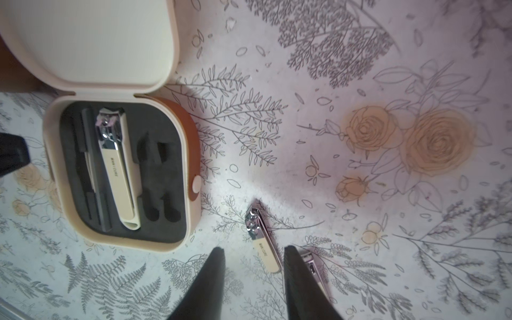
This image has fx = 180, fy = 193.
**Question:** Is the arm lined up on the small clipper at (262, 243), give or take 40 mm?
**Answer:** Yes

**Question:** Please estimate how far the small clipper at (262, 243) lies ahead of the gripper tips along its pointing axis. Use mm.
**Answer:** Roughly 30 mm

